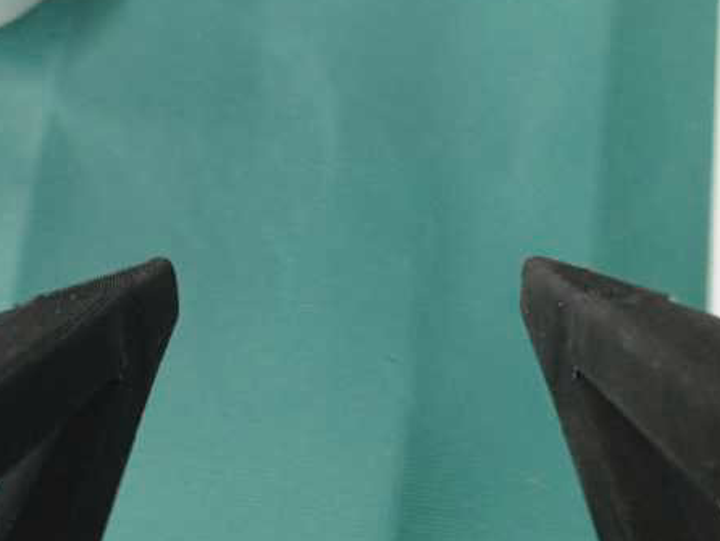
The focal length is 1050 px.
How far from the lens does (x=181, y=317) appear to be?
0.768ft

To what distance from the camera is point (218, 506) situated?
0.747 ft

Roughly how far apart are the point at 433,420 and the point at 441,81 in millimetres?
80

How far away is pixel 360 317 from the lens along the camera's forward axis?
0.782 feet

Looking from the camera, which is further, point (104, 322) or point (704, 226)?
point (704, 226)

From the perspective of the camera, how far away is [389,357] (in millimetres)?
237

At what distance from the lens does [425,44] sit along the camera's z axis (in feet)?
0.824

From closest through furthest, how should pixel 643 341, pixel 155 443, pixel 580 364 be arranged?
pixel 643 341 < pixel 580 364 < pixel 155 443

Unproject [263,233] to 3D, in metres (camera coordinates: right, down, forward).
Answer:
(-0.022, -0.008, 0.239)

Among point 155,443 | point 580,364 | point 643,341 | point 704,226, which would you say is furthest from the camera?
point 704,226

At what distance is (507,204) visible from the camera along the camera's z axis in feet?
0.808

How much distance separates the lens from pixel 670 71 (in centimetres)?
25.6

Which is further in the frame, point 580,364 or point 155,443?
point 155,443

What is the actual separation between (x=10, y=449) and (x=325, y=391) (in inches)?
5.41

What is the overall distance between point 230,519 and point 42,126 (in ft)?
0.322

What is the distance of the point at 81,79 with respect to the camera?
9.51 inches

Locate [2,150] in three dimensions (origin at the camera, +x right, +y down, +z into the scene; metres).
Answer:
(-0.081, -0.027, 0.237)

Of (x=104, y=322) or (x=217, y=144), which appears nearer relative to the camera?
(x=104, y=322)

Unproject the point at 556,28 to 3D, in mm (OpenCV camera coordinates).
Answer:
(48, -59, 255)

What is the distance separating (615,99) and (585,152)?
0.62 inches

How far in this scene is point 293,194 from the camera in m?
0.242

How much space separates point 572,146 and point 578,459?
13.1 cm

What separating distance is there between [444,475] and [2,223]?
11.4 centimetres
